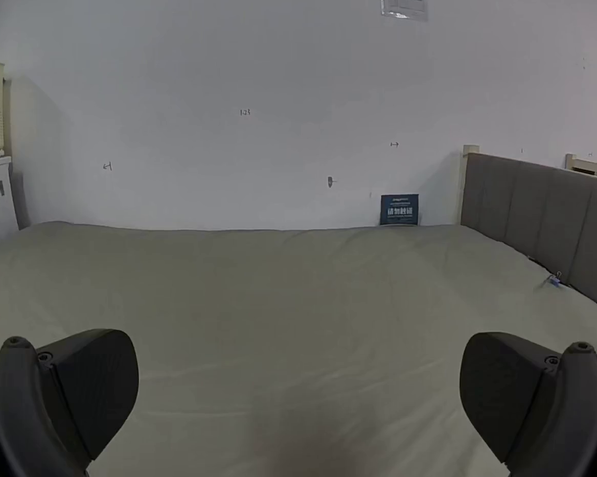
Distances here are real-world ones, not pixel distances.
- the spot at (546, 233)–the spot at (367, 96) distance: 32.3 in
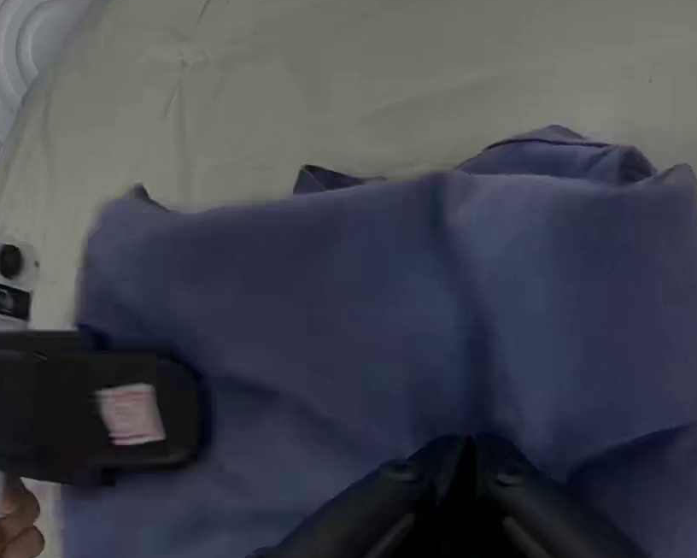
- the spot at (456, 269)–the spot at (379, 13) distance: 6.6 in
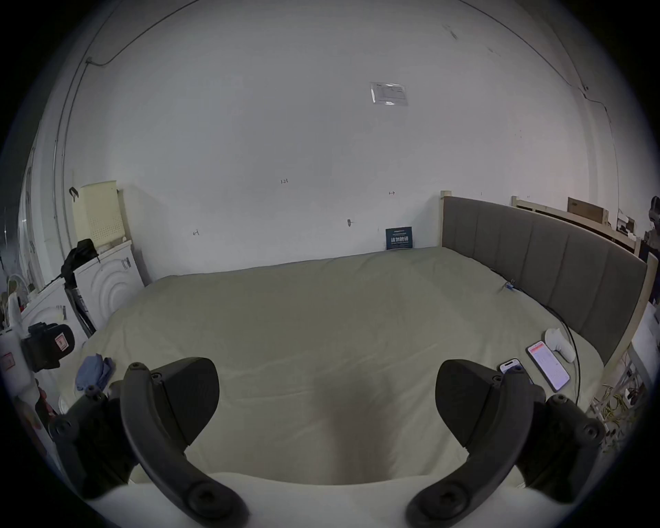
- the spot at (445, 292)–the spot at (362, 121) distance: 38.4 in
